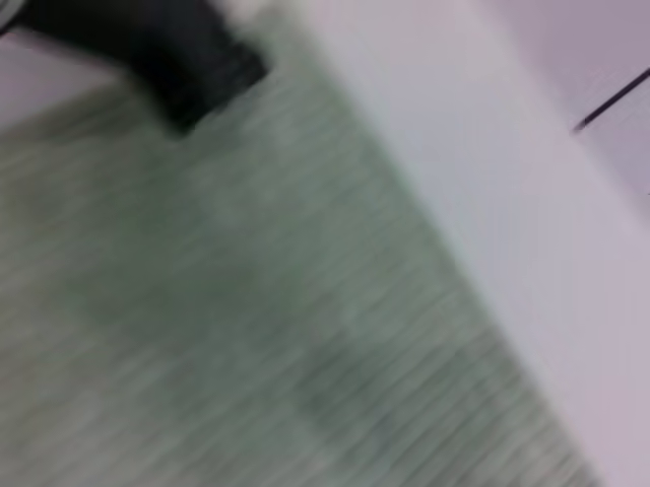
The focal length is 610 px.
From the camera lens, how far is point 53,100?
0.289 m

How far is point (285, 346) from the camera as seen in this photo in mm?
286

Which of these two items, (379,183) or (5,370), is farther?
(379,183)

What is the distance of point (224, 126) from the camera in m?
0.313

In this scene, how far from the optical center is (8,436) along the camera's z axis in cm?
23.6

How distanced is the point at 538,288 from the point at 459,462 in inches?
4.35

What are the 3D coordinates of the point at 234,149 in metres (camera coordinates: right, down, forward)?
(-0.049, -0.048, 0.311)

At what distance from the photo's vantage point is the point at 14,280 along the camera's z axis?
25.6 centimetres

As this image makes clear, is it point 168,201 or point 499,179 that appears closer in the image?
point 168,201

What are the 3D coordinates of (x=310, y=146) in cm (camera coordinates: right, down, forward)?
(-1.2, -5.2, 32.7)

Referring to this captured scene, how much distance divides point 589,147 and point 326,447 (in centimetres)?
25.7

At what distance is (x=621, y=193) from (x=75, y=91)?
0.324 metres

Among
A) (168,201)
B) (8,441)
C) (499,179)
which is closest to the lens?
(8,441)

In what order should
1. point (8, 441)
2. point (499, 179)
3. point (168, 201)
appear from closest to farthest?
point (8, 441) → point (168, 201) → point (499, 179)

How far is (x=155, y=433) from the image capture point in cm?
25.4

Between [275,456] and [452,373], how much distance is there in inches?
3.89

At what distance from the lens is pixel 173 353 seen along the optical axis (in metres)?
0.267

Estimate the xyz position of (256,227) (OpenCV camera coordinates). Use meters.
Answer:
(-0.037, -0.008, 0.301)

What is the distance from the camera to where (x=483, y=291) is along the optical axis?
1.099 ft

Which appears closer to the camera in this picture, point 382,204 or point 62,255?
point 62,255

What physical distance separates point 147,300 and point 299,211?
0.285 ft

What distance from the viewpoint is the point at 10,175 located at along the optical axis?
26.8 cm

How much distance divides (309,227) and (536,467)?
6.46 inches
